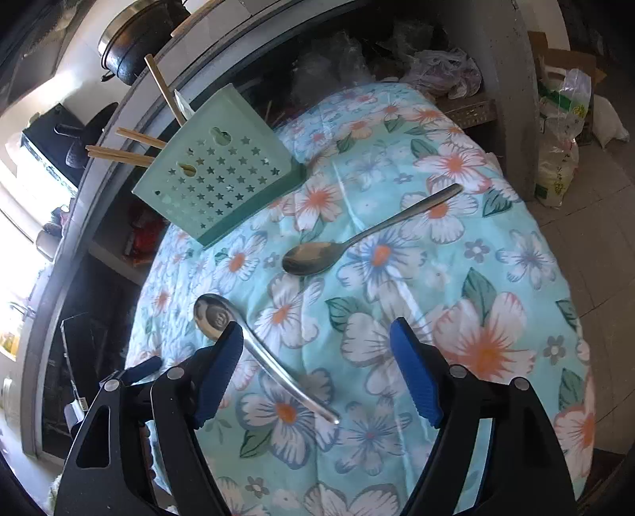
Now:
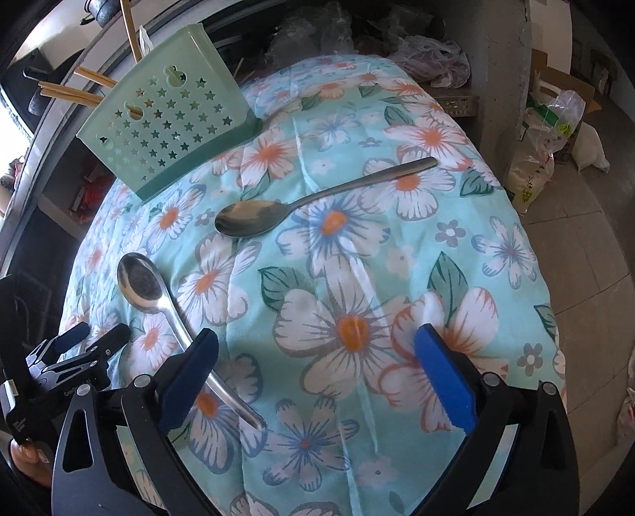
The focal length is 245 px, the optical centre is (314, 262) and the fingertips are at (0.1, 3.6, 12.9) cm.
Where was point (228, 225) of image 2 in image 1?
[294, 266]
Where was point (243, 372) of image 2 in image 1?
[319, 383]
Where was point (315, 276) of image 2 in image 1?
[371, 301]
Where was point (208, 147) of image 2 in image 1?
[261, 196]
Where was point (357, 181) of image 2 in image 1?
[397, 217]
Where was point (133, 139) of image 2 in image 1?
[190, 193]
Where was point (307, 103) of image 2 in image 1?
[343, 146]
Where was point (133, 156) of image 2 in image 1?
[191, 208]
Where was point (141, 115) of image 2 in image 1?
[194, 172]
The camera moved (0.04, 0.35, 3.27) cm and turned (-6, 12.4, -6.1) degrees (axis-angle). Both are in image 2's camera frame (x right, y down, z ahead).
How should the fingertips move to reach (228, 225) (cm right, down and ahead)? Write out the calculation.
Match in image 1: (294, 266)
Lens distortion: too large to triangulate
Estimated depth ≈ 15.6 cm
Right of the camera ≈ -5.8 cm
Down from the camera ≈ -2.5 cm
From the fingertips = (right, down, depth) - fingertips = (-5.8, -2.5, 15.6) - (0.1, 3.6, 12.9) = (-5.9, -6.1, 2.7) cm
Would the fingertips close on that exact spot? no
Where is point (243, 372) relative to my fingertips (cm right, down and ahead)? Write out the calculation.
Match in image 1: (319, 383)
Lens distortion: noticeable, but triangulation still works here
Corrected for the turn = (319, 383) rotated by (6, -12.4, 6.1) degrees = (255, 352)
Disparity in y = 352 - 372 = -20 px
Pixels from centre = 352 - 262 = 90 px
Depth = (focal length × move down - pixels from centre × move ahead) / disparity = (245 × 0.35 - 90 × 3.27) / (-20) = (85.75 - 294.3) / (-20) = -208.55 / (-20) = 10.4 cm
Right of the camera ≈ -3.4 cm
Down from the camera ≈ 5.2 cm
From the fingertips = (right, down, depth) - fingertips = (-3.4, 5.2, 10.4) - (0.1, 3.6, 12.9) = (-3.5, 1.6, -2.5) cm
Would the fingertips close on that exact spot? maybe
